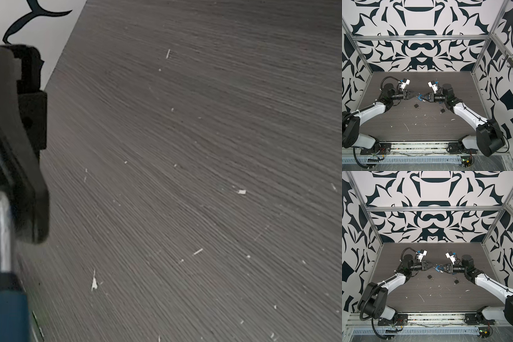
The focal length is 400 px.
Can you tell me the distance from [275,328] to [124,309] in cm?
13.8

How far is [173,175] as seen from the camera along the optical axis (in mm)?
415

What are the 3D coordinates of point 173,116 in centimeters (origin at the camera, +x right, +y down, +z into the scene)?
(0.0, -5.1, 43.7)

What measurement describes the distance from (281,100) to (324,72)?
0.105 ft

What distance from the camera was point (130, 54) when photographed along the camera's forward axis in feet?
1.696

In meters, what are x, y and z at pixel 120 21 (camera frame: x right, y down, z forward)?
(-0.066, -0.189, 0.553)

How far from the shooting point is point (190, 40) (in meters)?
0.452

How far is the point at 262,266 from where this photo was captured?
0.338 meters

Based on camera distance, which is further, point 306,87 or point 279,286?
point 306,87

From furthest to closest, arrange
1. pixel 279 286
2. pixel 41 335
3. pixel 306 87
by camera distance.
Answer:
pixel 41 335
pixel 306 87
pixel 279 286

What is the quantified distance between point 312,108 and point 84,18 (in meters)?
0.398

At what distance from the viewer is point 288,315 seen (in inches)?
12.52

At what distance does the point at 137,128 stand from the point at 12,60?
0.332m

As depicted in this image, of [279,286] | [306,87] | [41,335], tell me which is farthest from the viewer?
[41,335]

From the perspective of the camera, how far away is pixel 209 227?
0.374 m

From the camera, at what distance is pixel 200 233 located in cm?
37.7

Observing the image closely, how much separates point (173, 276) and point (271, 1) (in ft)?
0.779

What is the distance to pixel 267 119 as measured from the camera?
0.370m

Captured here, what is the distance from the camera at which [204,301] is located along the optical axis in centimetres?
35.8

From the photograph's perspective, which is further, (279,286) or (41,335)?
(41,335)

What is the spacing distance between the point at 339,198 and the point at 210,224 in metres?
0.091

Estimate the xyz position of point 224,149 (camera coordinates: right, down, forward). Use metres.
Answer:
(0.039, -0.018, 0.387)

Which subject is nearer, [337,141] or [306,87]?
[337,141]
